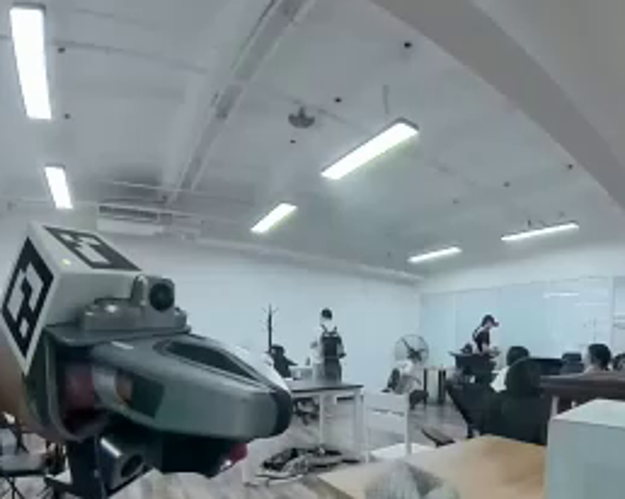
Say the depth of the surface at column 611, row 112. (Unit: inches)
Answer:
Around 65.3 inches
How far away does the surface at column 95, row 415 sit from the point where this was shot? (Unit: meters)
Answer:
Around 0.198 meters
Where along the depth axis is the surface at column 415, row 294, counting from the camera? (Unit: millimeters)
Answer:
Around 7089 millimeters
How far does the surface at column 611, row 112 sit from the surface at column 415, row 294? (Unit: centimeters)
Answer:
Around 571.4 centimeters
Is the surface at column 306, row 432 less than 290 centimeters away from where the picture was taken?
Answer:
No
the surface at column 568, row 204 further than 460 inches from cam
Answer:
No
